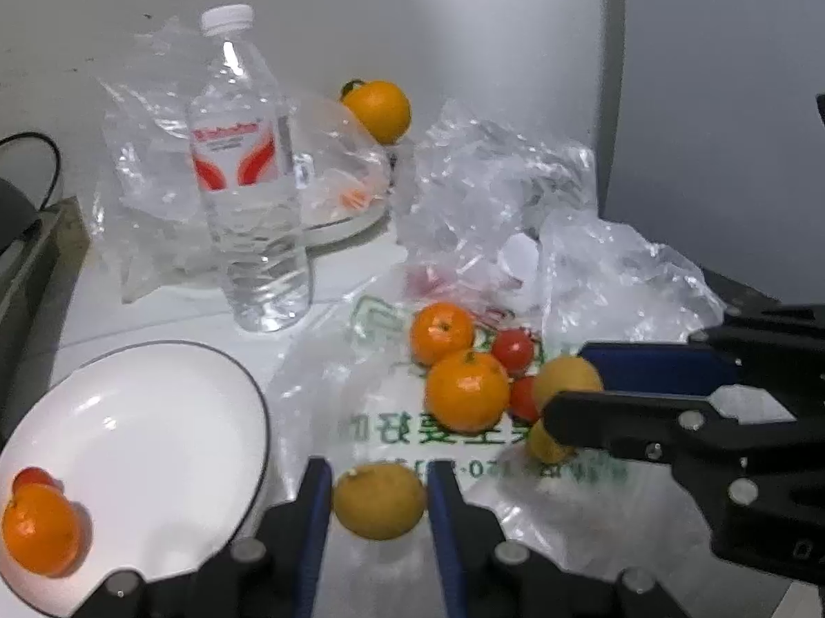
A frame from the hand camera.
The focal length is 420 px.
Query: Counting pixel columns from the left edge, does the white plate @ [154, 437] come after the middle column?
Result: no
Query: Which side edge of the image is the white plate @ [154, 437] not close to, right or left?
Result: right
